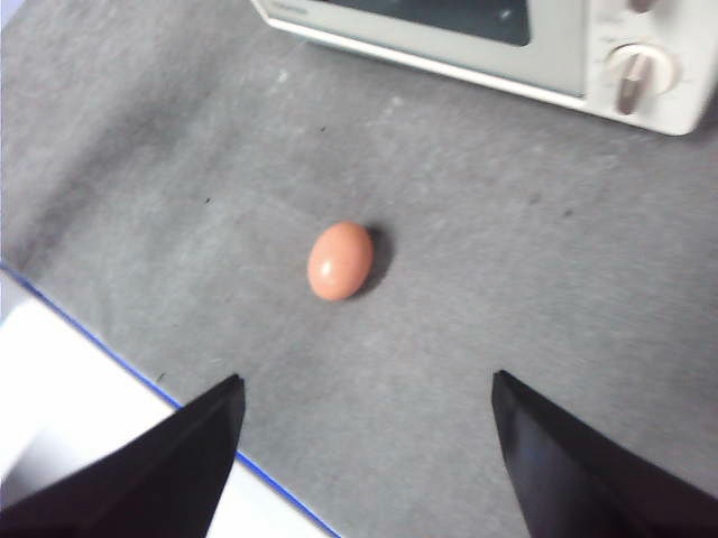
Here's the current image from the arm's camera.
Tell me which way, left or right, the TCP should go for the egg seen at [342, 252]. left
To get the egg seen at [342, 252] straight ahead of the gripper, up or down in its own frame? down
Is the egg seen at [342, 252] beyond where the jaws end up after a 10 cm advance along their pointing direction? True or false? true
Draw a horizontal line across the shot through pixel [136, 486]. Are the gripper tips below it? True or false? false
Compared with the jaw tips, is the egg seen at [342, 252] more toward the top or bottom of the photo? top
